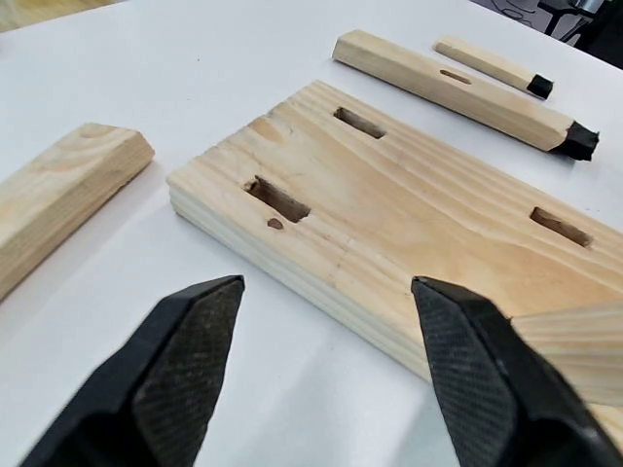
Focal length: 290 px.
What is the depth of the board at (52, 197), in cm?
15.0
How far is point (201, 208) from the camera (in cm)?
14.8
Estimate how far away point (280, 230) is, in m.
0.142
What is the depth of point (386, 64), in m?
0.265
